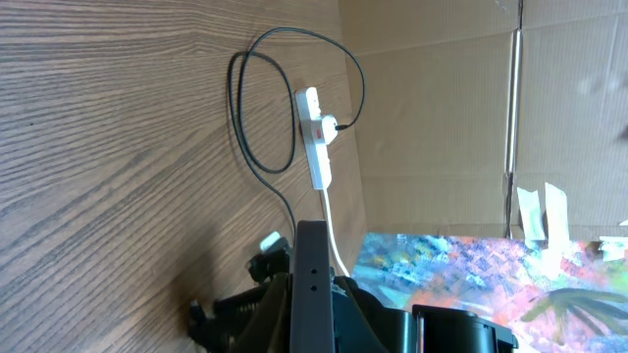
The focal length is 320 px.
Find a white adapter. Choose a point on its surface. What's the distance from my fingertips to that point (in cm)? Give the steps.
Where the fingertips would meet: pixel (311, 289), depth ~ 9.5 cm
White adapter: pixel (317, 126), depth ~ 59.5 cm
Forward = object depth - fingertip depth = 59.5 - 9.5 = 50.0 cm
Right of the fingertips ~ 0.6 cm
Down from the fingertips ~ -12.9 cm
Straight-line distance = sqrt(forward**2 + right**2 + down**2) = sqrt(50.0**2 + 0.6**2 + (-12.9)**2) = 51.6 cm
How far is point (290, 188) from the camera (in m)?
0.567
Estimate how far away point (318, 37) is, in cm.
72.7
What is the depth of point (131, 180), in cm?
27.8
